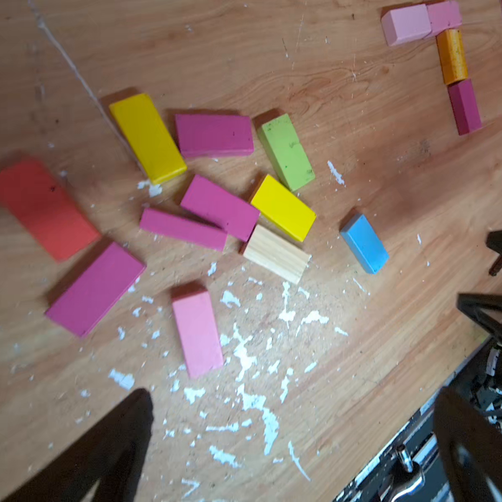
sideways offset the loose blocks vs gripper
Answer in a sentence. To line the gripper up with the loose blocks, it needs to move 6.1 centimetres left.
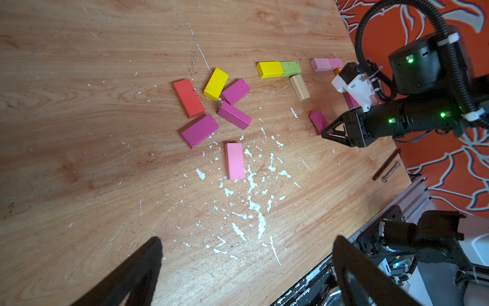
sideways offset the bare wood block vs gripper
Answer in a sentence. To line the gripper up with the bare wood block, it needs to move 13.0 centimetres right.
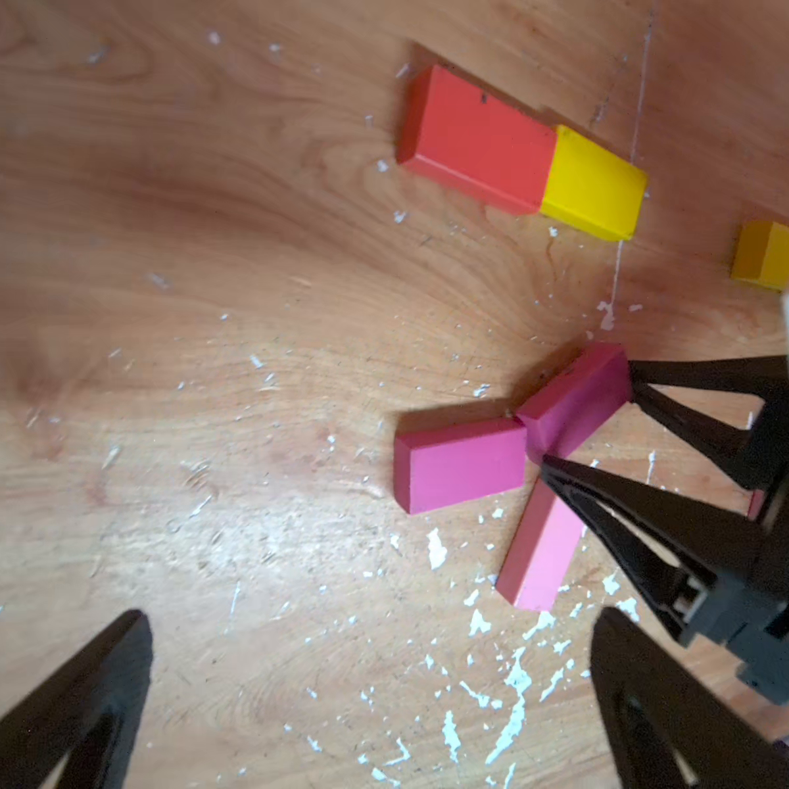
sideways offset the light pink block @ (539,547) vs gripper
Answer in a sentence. To line the gripper up with the light pink block @ (539,547), it needs to move 8.3 centimetres right.
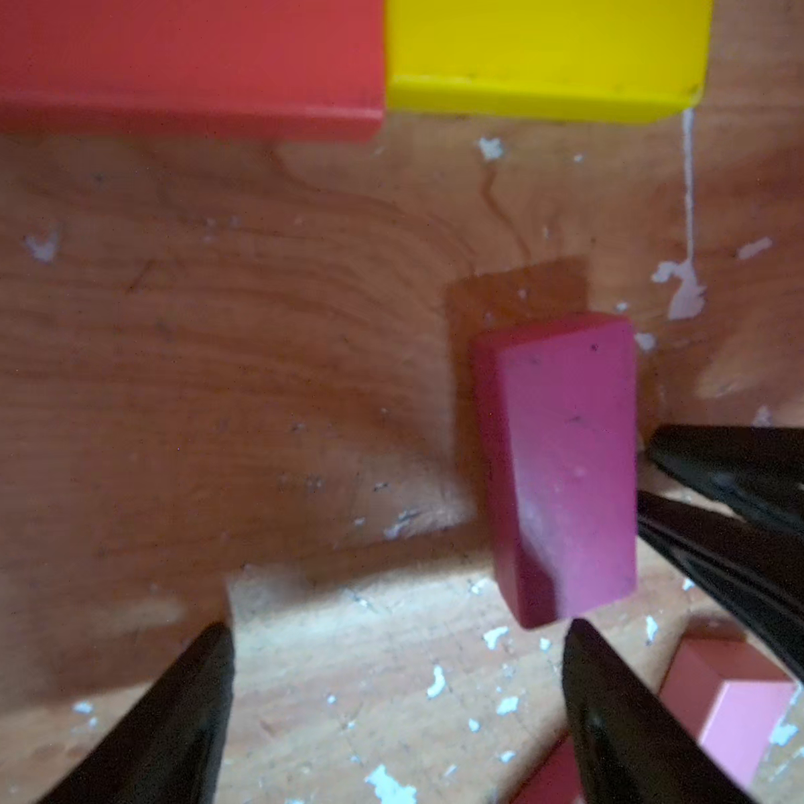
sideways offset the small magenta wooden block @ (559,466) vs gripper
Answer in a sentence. To line the gripper up with the small magenta wooden block @ (559,466), it needs to move 3.1 centimetres right.
